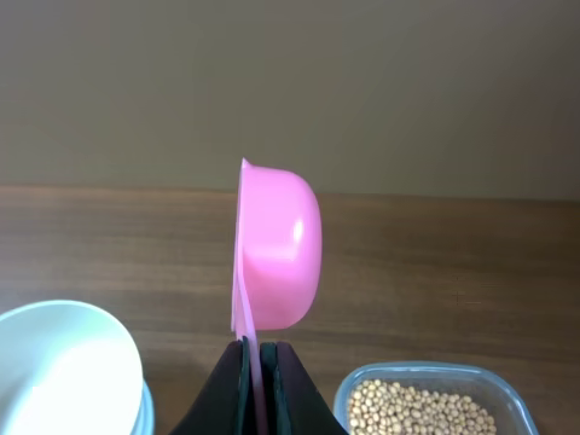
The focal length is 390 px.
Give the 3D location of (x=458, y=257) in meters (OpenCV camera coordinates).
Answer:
(0.225, 0.054, 0.543)

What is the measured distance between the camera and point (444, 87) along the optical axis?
1.589 feet

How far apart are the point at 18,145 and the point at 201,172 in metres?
0.25

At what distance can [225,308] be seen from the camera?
1.504 ft

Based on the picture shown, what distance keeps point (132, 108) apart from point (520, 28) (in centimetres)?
45.3

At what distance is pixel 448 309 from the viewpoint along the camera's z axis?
0.49 metres

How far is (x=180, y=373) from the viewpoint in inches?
15.82

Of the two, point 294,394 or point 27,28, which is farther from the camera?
point 27,28

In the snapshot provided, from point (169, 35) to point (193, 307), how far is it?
1.013ft

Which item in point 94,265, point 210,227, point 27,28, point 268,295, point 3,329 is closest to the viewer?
point 268,295

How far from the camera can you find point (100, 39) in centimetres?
41.6

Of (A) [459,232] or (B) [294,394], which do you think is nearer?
(B) [294,394]

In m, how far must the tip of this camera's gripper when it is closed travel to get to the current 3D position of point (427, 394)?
0.33

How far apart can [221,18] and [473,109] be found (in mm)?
326

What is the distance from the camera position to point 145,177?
1.847 ft

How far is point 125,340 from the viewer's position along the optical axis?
31.8 centimetres

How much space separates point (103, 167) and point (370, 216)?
0.39m

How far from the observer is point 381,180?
23.27 inches

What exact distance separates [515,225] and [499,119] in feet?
0.55

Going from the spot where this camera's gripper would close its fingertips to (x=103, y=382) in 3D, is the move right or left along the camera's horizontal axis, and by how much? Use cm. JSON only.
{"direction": "left", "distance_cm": 16.3}

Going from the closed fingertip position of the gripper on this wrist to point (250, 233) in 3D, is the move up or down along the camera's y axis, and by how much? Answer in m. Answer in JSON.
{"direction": "up", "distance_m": 0.030}

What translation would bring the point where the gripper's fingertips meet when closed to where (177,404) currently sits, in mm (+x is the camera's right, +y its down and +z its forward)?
(-105, 151, 287)

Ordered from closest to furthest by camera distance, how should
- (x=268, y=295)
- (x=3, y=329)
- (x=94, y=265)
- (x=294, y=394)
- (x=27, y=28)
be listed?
(x=294, y=394) < (x=268, y=295) < (x=3, y=329) < (x=27, y=28) < (x=94, y=265)

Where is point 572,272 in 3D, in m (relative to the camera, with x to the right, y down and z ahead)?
(0.371, 0.073, 0.542)

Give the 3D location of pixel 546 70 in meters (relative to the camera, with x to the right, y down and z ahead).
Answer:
(0.298, -0.171, 0.475)

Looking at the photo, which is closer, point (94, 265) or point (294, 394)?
point (294, 394)

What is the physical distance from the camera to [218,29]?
0.42 meters
